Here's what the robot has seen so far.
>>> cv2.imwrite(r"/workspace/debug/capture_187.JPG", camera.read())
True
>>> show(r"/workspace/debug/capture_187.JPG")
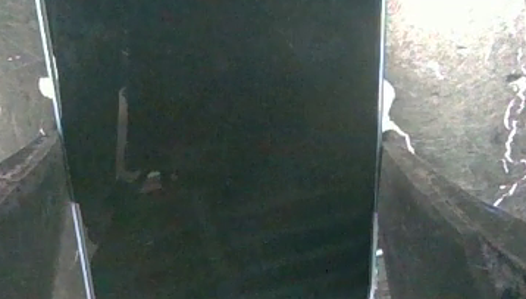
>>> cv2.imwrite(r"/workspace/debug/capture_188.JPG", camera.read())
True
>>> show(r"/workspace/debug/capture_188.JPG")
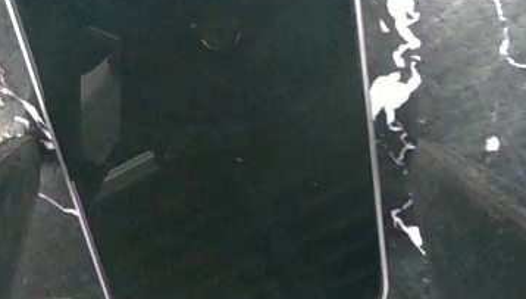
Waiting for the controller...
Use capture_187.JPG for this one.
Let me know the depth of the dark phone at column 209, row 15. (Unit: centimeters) approximately 12.8 centimetres
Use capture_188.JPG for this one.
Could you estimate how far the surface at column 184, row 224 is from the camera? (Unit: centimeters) approximately 15.7 centimetres
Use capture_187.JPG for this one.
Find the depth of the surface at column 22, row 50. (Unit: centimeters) approximately 13.9 centimetres
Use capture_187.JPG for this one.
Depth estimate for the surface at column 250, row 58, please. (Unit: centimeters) approximately 13.2 centimetres
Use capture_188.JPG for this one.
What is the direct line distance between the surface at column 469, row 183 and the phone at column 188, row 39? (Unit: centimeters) approximately 6.5 centimetres
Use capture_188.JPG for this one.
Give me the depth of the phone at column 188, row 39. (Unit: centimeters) approximately 13.9 centimetres
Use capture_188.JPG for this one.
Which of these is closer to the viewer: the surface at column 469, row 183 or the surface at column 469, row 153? the surface at column 469, row 183
